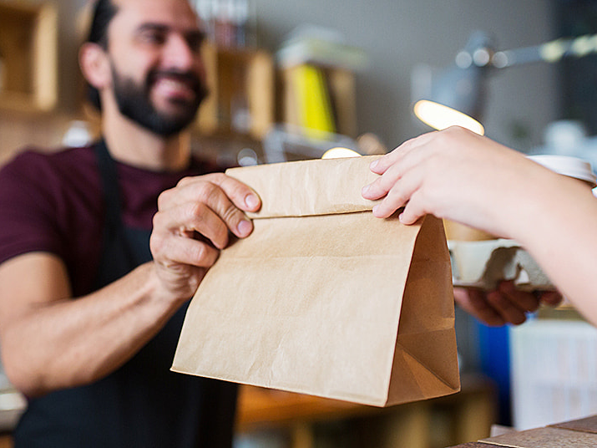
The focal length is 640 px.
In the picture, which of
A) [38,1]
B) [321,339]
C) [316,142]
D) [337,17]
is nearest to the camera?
[321,339]

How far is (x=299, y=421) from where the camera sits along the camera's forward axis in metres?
2.46

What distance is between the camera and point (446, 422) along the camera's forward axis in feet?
10.5

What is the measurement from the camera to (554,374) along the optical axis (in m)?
2.12

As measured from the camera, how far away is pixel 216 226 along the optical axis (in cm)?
67

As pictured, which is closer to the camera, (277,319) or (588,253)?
(588,253)

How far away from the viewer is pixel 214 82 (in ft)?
9.13

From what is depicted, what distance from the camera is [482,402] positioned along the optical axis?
3.23m

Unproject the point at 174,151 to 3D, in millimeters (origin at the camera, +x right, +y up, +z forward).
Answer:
(-281, 163, 1453)

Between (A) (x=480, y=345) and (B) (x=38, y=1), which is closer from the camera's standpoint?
(B) (x=38, y=1)

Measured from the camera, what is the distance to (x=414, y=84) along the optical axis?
12.8 ft

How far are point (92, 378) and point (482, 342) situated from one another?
282 cm

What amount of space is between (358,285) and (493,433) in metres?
0.28

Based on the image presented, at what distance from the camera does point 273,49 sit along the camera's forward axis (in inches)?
130

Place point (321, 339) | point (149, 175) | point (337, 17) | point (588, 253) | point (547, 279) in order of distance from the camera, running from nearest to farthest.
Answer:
point (588, 253), point (321, 339), point (547, 279), point (149, 175), point (337, 17)

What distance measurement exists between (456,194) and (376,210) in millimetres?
89

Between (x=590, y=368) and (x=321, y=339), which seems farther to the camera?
(x=590, y=368)

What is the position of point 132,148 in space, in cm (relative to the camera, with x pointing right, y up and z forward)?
(-37, 17, 143)

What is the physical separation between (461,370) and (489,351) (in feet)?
0.61

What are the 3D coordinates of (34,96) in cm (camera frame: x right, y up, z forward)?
(-99, 48, 242)

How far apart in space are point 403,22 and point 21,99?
8.05 feet

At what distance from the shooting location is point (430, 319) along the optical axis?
1.86ft

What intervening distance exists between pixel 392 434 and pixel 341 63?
1.81m
